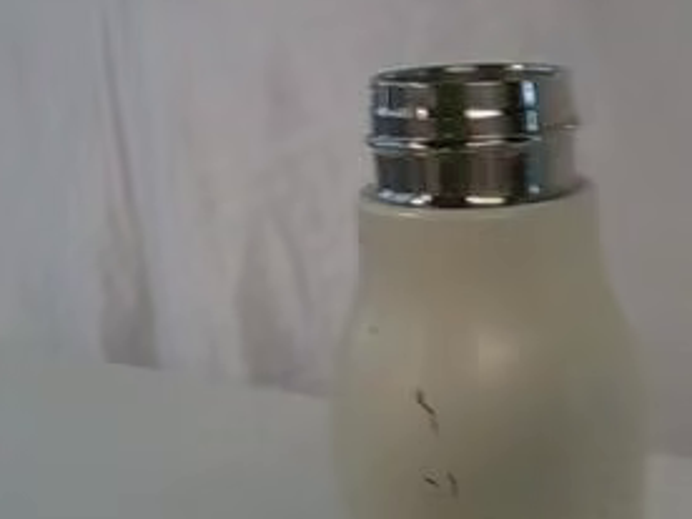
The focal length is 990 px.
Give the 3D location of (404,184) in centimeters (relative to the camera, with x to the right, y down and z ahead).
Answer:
(1.0, -1.2, 16.7)

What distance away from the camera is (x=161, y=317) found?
77.5 cm

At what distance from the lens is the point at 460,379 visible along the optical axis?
0.527 ft

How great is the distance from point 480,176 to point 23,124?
69.5 cm

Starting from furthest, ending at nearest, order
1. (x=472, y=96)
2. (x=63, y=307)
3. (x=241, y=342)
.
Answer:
(x=63, y=307) > (x=241, y=342) > (x=472, y=96)

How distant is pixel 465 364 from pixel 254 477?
1.286 ft

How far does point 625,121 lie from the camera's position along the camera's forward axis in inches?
20.75

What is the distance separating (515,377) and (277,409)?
0.47 m

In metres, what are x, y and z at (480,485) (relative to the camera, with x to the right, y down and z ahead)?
(0.022, 0.038, 0.163)

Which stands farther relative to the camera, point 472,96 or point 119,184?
point 119,184

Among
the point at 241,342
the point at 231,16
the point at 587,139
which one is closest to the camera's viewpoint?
the point at 587,139

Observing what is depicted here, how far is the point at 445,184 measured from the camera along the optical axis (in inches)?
6.40

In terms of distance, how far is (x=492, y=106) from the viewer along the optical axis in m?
0.16

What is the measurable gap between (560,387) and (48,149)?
68.9cm

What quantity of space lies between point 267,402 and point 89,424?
0.11m

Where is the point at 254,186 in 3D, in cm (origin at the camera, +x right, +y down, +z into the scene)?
(-5.9, -4.8, 69.1)

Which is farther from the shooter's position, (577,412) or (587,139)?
(587,139)

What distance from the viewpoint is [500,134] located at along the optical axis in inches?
6.34

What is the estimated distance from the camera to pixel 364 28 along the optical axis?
2.011 ft

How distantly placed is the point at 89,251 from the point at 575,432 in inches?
26.66

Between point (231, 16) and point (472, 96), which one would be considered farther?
point (231, 16)

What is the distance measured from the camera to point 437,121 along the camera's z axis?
0.16 meters

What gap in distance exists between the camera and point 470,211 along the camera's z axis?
0.525 feet
